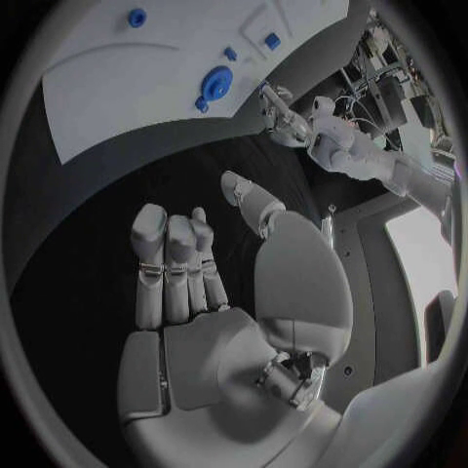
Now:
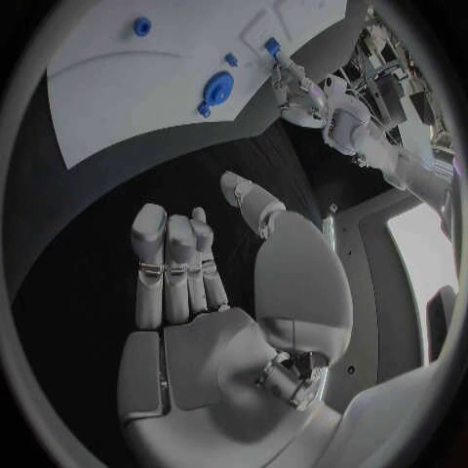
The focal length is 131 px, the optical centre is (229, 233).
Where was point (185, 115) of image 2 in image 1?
[183, 110]
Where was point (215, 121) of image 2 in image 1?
[214, 117]
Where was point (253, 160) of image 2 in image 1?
[253, 159]
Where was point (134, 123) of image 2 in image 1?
[130, 117]
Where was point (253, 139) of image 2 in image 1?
[252, 138]
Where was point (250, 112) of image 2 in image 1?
[249, 109]
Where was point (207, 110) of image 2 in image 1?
[204, 106]
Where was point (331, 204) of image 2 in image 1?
[330, 204]
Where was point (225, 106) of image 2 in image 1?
[224, 102]
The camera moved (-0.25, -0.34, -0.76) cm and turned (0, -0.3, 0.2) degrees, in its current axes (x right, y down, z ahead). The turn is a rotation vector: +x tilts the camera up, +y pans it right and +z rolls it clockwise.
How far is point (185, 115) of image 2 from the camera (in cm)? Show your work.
Match in image 1: (183, 110)
Lens distortion: too large to triangulate
Depth ≈ 19.7 cm
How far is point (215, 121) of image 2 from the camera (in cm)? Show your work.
Match in image 1: (214, 117)
Lens distortion: too large to triangulate
Depth ≈ 29.3 cm
